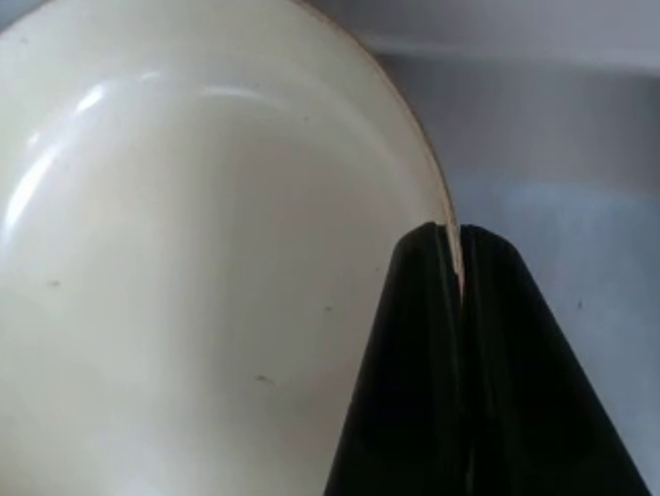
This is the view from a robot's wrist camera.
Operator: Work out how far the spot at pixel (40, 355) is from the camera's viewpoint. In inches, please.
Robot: 7.0 in
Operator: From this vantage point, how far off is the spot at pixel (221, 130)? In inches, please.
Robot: 6.8 in
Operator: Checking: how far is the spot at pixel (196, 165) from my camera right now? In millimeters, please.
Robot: 175 mm
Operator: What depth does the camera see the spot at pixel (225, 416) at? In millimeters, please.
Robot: 170 mm
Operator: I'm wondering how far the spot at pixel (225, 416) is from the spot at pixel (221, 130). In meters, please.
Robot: 0.071 m
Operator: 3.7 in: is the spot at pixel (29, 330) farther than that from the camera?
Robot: yep
